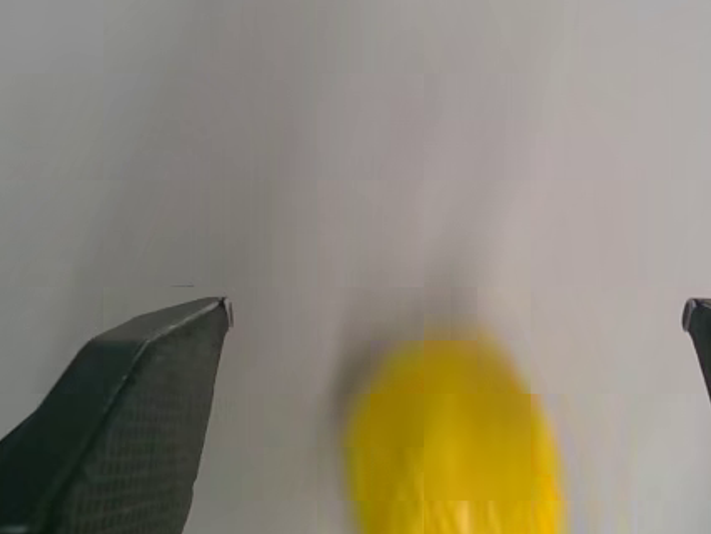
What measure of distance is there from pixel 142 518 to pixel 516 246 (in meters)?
0.14

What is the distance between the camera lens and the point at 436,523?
0.13 m

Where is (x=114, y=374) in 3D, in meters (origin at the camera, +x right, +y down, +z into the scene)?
(-0.025, 0.011, 0.070)

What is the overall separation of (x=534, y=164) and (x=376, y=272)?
0.191 ft

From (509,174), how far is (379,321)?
2.30 inches

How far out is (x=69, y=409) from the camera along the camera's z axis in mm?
66

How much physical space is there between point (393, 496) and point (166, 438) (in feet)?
0.22

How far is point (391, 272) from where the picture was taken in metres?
0.18

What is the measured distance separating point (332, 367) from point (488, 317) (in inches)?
1.80

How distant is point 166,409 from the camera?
78 millimetres

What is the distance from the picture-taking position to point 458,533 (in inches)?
4.97

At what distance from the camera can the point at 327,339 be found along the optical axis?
0.582ft

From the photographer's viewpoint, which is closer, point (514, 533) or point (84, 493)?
point (84, 493)

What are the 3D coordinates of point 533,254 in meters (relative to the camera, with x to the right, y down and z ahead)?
(0.052, -0.004, 0.189)

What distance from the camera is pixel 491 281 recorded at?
187 mm

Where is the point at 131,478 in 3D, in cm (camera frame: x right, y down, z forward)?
(-2.2, 2.1, 6.9)

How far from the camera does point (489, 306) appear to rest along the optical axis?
18.5 cm

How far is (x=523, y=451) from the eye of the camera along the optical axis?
5.17 inches

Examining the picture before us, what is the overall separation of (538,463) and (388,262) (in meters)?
0.07
